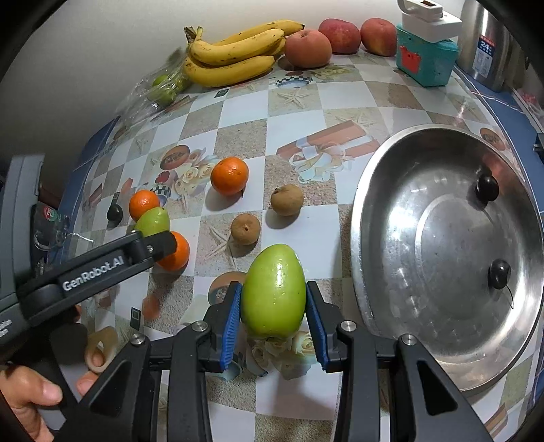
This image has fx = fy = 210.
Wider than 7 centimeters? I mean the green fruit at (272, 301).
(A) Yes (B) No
(B) No
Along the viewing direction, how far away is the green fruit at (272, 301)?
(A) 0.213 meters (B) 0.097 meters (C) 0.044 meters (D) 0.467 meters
(B) 0.097 meters
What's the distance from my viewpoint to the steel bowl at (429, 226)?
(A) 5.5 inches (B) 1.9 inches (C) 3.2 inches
(A) 5.5 inches
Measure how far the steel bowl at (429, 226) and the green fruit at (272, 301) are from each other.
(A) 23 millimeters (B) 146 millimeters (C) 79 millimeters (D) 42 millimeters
(B) 146 millimeters
